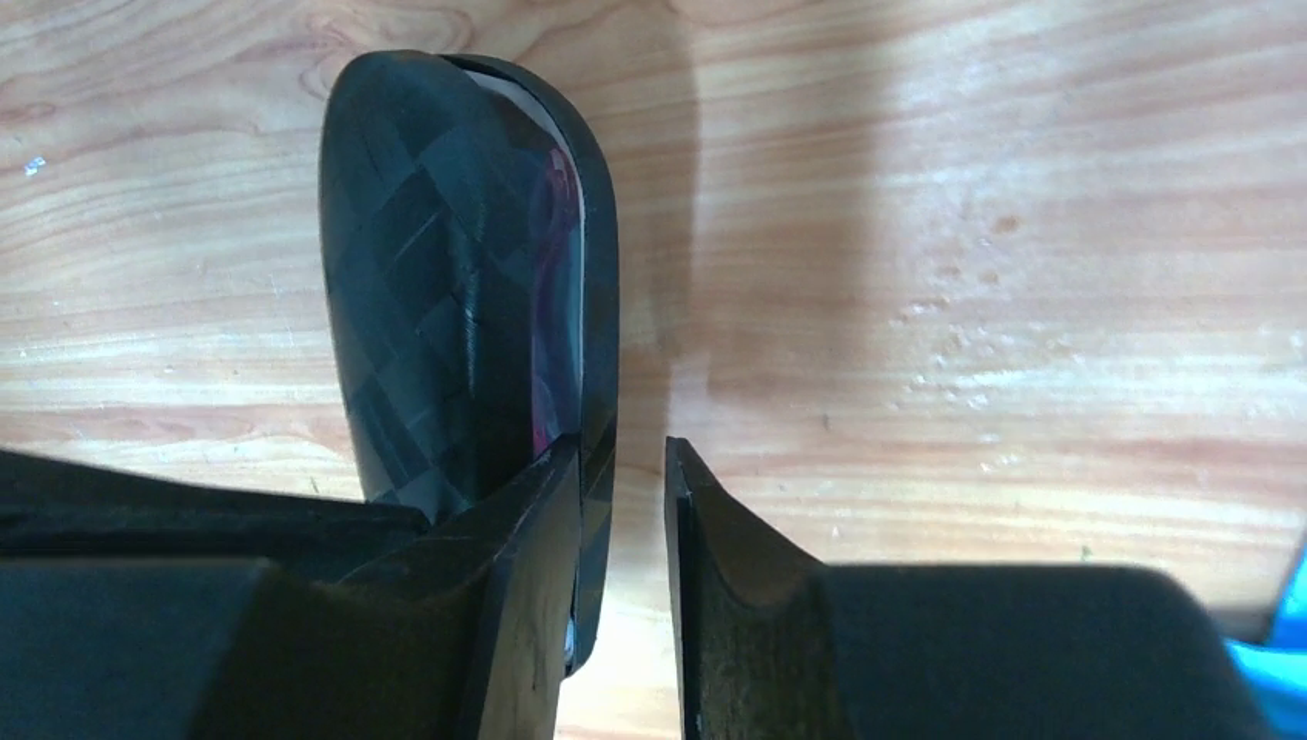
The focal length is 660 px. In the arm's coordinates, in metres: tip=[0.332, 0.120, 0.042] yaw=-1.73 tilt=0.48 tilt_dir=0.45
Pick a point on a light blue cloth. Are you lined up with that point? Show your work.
Light blue cloth: at (1272, 663)
Spot straight below the gripper: (621, 453)
Offset right in the picture ≈ 0.146 m
Offset up in the picture ≈ -0.040 m
Picture right, in the arm's axes = (cos(yaw), sin(yaw)) = (cos(-1.73), sin(-1.73)) = (-0.159, -0.987)
Picture up, in the arm's axes = (-sin(yaw), cos(yaw)) = (0.987, -0.159)
Move = offset right × picture right + offset up × picture up = 0.146 × (-0.159, -0.987) + (-0.040) × (0.987, -0.159) = (-0.063, -0.138) m
New position = tip + move = (0.332, 0.120) + (-0.063, -0.138) = (0.269, -0.018) m
Distance to move = √((-0.063)² + (-0.138)²) = 0.152 m
Lined up (within 0.02 m)? 0.152 ≥ 0.02, so no
